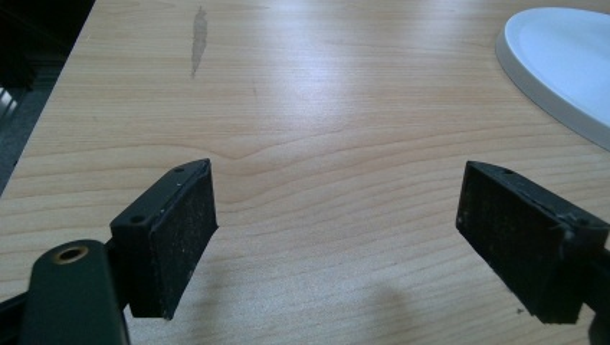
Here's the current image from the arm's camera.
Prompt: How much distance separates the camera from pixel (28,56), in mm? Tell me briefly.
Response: The depth of pixel (28,56) is 1087 mm.

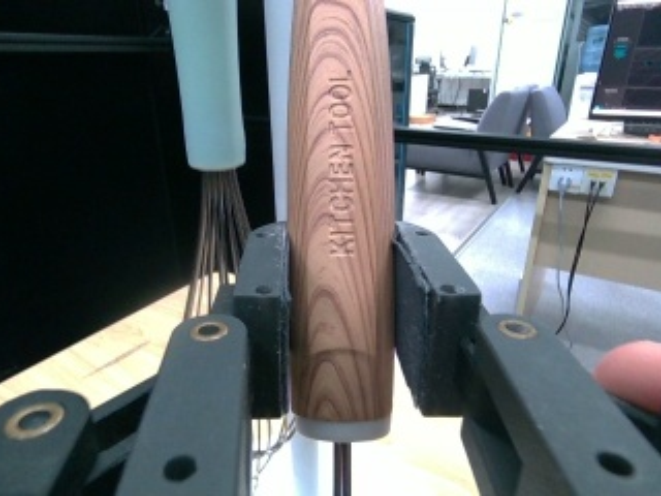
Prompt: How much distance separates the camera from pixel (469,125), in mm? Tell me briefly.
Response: The depth of pixel (469,125) is 3293 mm.

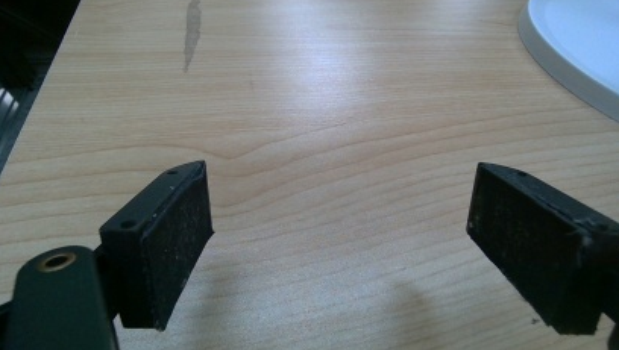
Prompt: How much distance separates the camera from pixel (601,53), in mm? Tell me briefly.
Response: The depth of pixel (601,53) is 204 mm.

